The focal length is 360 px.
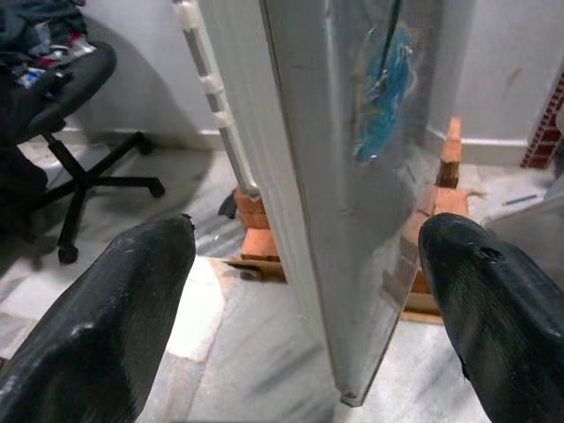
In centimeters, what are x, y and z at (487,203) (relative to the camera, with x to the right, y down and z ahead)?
(59.0, -2.4, 104.0)

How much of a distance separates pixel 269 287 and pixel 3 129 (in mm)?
763

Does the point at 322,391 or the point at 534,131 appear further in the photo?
the point at 534,131

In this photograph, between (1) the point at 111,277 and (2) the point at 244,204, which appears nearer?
(1) the point at 111,277

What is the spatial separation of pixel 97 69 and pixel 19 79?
0.671 feet

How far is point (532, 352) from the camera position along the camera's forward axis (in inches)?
2.34

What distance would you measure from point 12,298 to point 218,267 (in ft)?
2.214

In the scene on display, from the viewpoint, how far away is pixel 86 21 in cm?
115.3

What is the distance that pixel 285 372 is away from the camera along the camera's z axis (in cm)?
83.0

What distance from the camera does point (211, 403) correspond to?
0.814 meters

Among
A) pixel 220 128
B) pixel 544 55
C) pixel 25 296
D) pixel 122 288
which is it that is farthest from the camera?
pixel 25 296

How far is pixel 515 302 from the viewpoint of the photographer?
0.063 metres

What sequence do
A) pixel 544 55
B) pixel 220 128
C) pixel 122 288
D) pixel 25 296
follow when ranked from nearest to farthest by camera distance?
pixel 122 288, pixel 220 128, pixel 544 55, pixel 25 296

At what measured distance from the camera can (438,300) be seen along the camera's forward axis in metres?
0.090

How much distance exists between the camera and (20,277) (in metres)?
1.167

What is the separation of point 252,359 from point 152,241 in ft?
2.821

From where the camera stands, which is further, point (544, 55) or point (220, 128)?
point (544, 55)

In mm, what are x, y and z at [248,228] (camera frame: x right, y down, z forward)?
(-109, 50, 1038)

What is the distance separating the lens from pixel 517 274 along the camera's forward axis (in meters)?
0.065

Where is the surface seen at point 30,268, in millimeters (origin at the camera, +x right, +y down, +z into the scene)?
(-855, 190, 1187)

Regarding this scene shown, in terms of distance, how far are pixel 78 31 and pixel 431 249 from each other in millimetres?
1276

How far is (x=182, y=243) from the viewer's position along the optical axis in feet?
0.305

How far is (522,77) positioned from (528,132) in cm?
17.3
